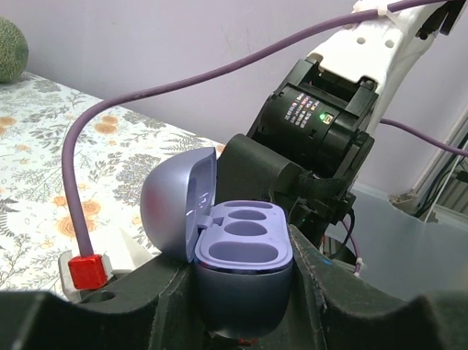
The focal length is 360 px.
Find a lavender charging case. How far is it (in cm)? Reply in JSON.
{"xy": [234, 242], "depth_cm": 9.9}
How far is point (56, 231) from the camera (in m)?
0.45
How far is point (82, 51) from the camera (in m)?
0.79
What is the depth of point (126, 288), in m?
0.08
